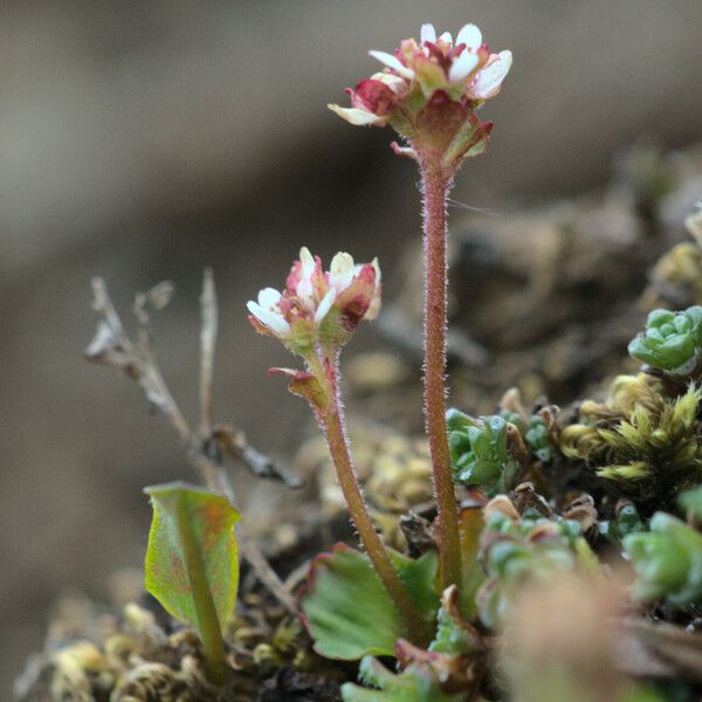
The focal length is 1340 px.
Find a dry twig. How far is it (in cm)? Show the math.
Location: (165, 403)
Edges: (100, 279), (296, 608)
Span in the image = sqrt((296 - 100)**2 + (608 - 279)**2) = 383 px
Physical span ~ 3.3 cm
Distance from the camera = focal length * physical span / span in the image = 1340 * 3.3 / 383 = 11.5 cm
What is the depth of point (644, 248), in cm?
15.0
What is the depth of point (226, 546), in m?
0.094
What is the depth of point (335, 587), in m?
0.100
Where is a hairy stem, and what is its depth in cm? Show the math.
Location: (438, 358)
Edges: (431, 155), (445, 586)
Span in the image = sqrt((445 - 431)**2 + (586 - 155)**2) = 431 px
Physical span ~ 3.0 cm
Distance from the camera = focal length * physical span / span in the image = 1340 * 3.0 / 431 = 9.3 cm
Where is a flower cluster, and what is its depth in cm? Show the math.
Location: (432, 90)
Edges: (338, 114), (509, 67)
Span in the image = sqrt((509 - 338)**2 + (114 - 67)**2) = 177 px
Physical span ~ 1.2 cm
Distance from the camera = focal length * physical span / span in the image = 1340 * 1.2 / 177 = 9.1 cm
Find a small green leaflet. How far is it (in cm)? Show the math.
Location: (192, 555)
Edges: (181, 482), (205, 638)
Span in the image = sqrt((205 - 181)**2 + (638 - 482)**2) = 158 px
Physical span ~ 1.1 cm
Distance from the camera = focal length * physical span / span in the image = 1340 * 1.1 / 158 = 9.3 cm
